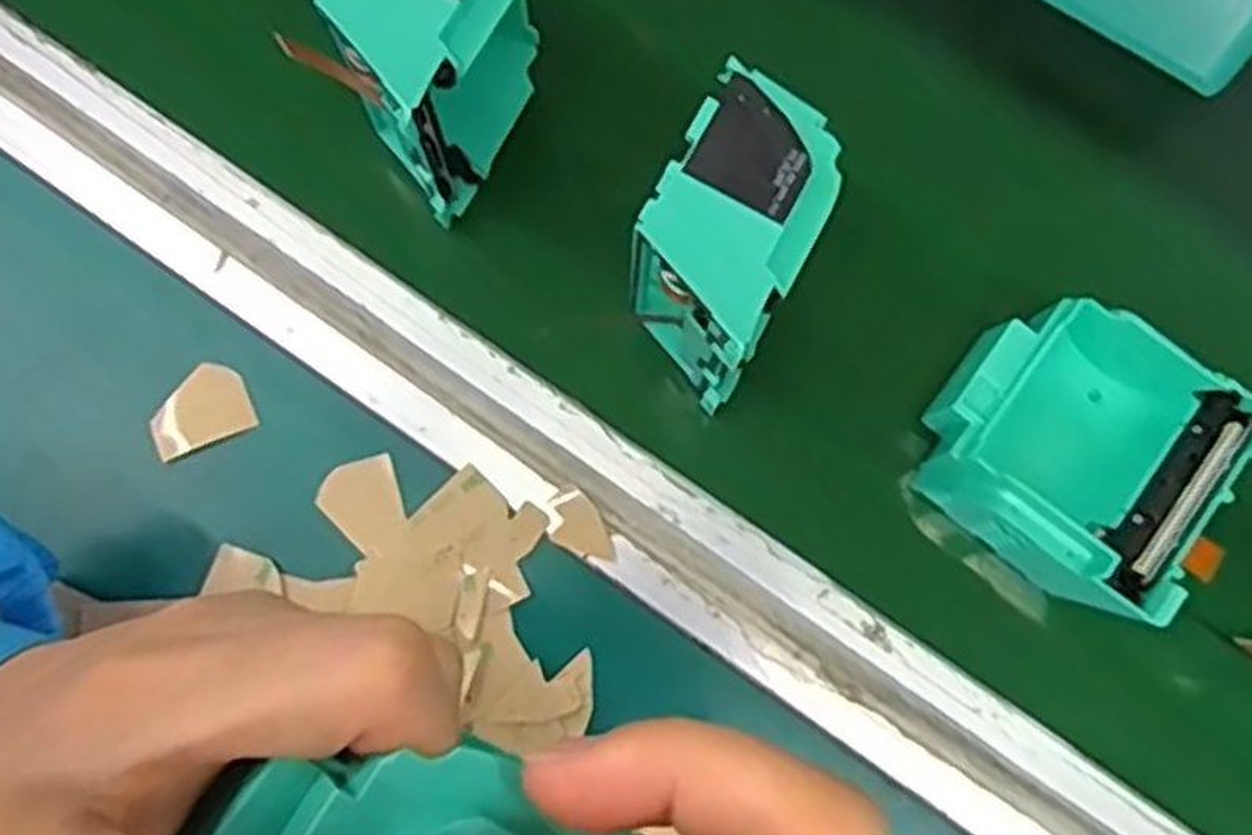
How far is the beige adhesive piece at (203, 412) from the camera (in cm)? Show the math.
Opposite edges: (149, 429), (247, 388)
Real size ≈ 3.2 cm
Size in the image = √((247 - 149)² + (429 - 388)²) = 106 px
Focal length ≈ 1070 px
Depth = focal length · real size / size in the image = 1070 · 3.2 / 106 = 32.3 cm
